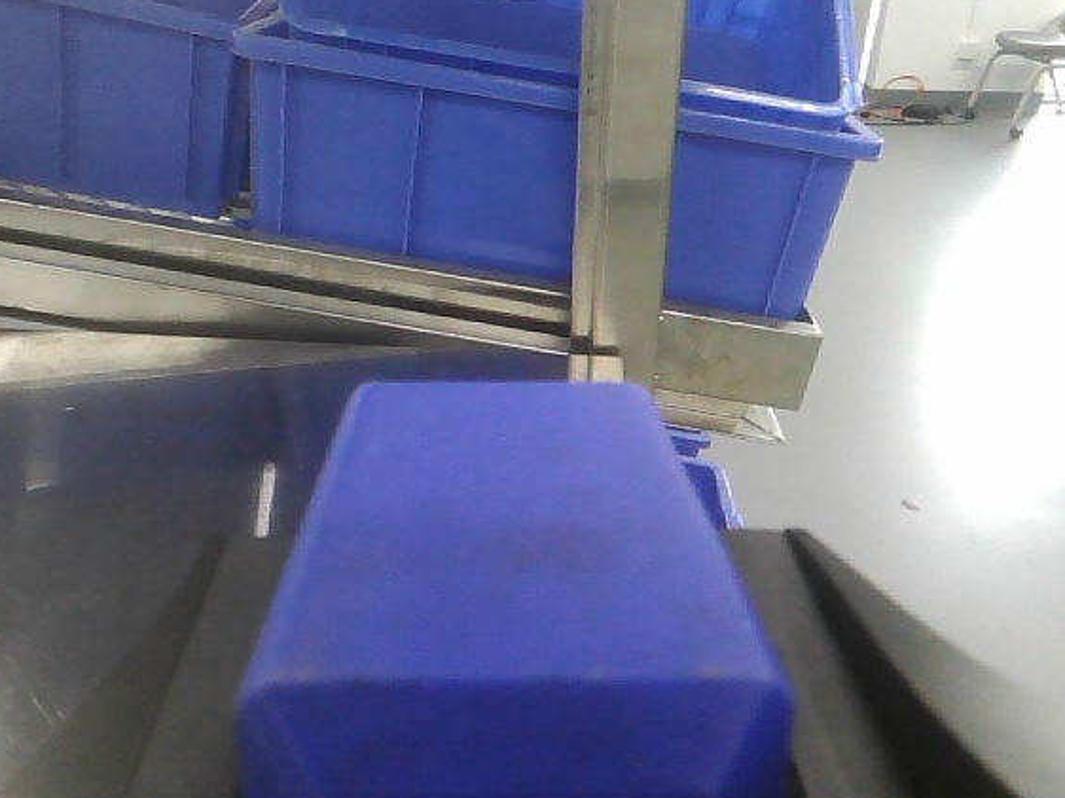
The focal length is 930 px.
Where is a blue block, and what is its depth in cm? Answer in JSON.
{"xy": [512, 635], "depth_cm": 7.4}
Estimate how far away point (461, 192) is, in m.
0.711
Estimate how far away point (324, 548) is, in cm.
8.5
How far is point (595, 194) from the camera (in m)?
0.630
